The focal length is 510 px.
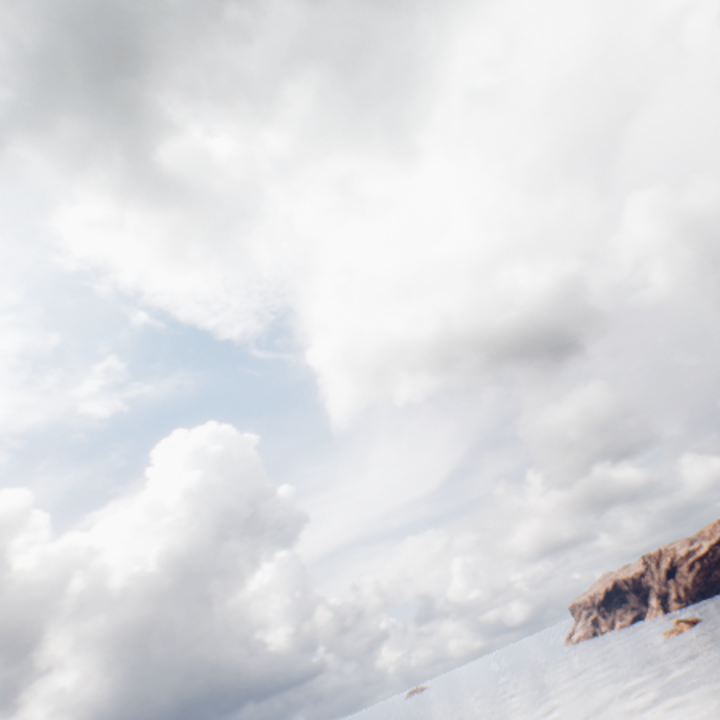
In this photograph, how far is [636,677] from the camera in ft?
249

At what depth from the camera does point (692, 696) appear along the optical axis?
176ft

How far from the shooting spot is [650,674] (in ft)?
241

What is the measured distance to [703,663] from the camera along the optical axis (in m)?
65.5
